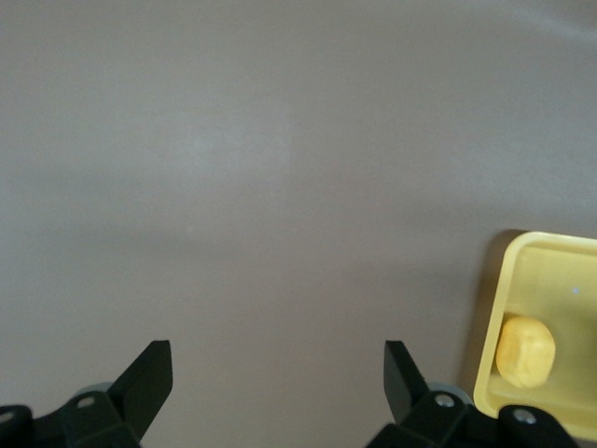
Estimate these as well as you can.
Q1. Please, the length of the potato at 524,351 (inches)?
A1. 3.6 in

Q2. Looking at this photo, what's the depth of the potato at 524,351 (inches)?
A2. 17.7 in

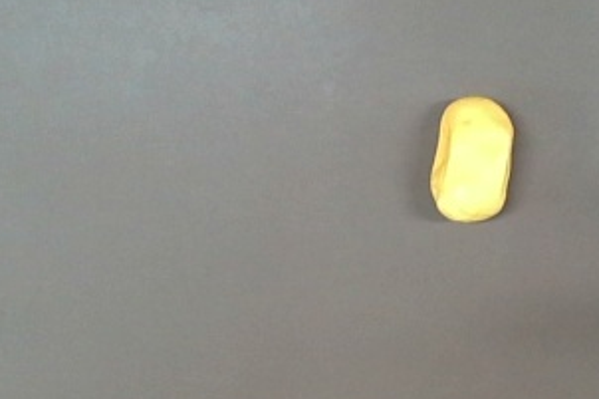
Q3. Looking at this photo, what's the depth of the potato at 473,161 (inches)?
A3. 22.0 in

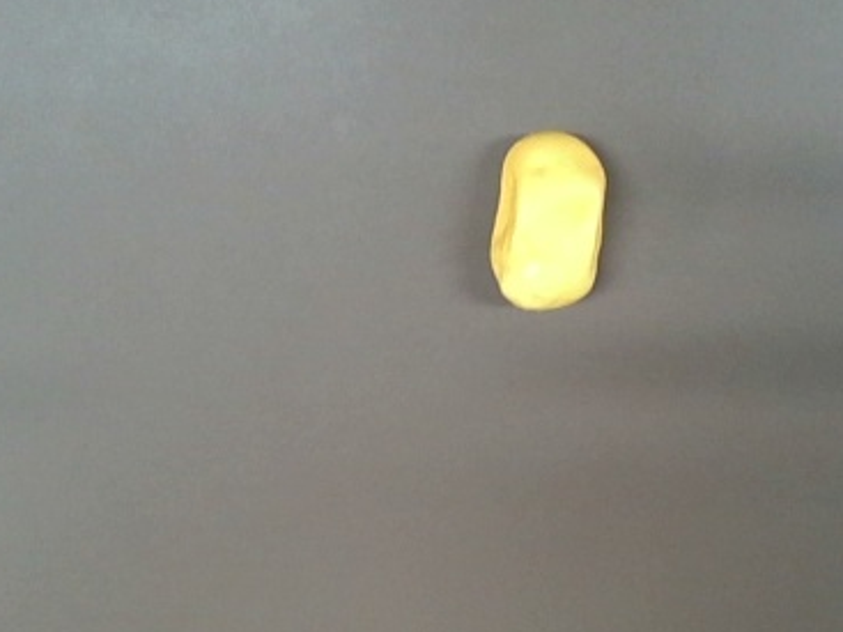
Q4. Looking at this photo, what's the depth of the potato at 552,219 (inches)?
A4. 17.9 in

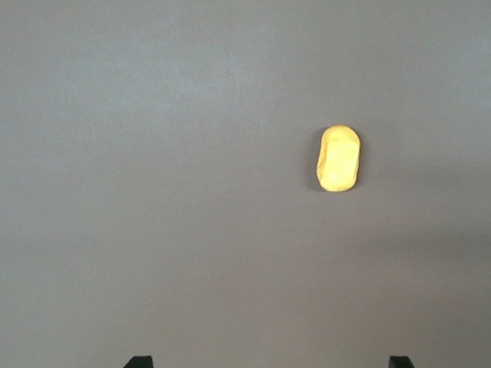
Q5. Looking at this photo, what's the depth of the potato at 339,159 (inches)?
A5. 21.5 in

